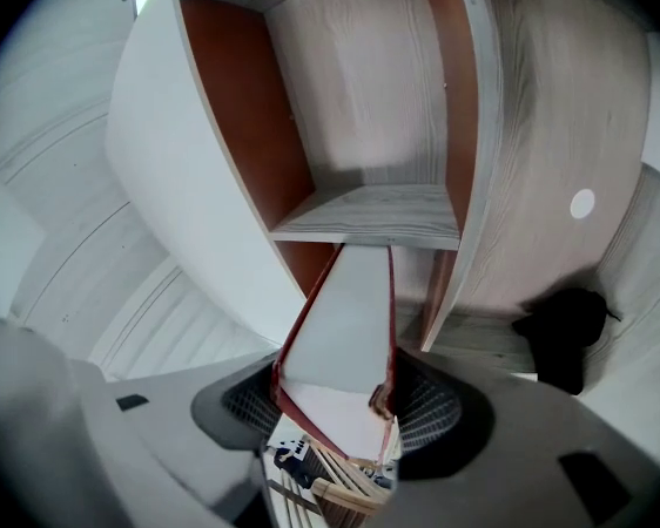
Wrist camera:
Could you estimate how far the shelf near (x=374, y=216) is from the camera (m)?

0.181m

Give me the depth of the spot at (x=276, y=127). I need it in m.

0.194m

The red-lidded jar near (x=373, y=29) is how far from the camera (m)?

Not visible

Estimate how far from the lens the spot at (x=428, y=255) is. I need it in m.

0.295m

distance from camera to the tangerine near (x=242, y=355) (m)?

Not in this picture

